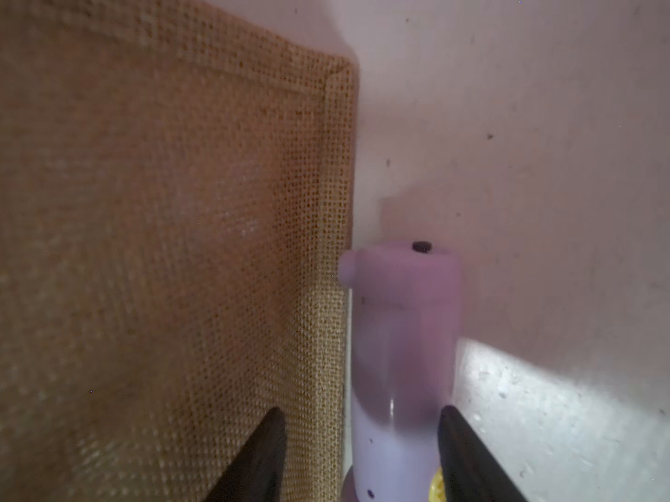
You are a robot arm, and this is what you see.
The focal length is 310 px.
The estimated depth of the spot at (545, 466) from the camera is 106 mm.
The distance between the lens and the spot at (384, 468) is 100 mm.
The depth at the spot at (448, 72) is 96 mm.
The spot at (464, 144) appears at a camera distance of 98 mm.
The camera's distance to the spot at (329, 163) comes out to 122 mm.
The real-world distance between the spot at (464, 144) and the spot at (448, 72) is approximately 22 mm.
